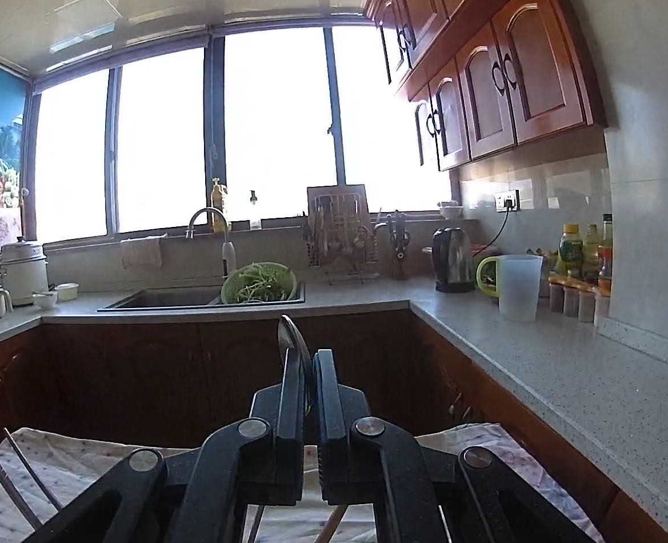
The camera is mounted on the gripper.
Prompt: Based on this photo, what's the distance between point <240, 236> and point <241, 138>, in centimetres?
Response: about 57.7 cm

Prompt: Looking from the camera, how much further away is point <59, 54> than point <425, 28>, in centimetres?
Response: about 35.4 cm

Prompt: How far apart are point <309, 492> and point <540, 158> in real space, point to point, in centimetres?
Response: about 120.4 cm

